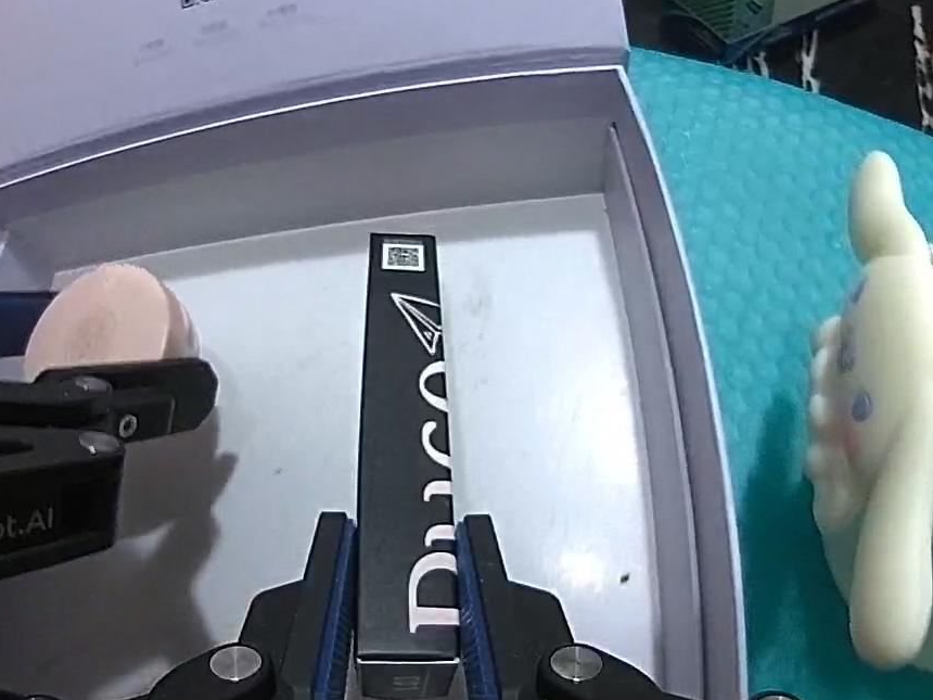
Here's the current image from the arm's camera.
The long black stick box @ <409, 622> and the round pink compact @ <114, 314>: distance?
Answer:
4.4 in
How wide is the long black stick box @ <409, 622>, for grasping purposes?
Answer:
0.7 in
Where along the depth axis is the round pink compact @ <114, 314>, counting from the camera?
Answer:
6.4 in
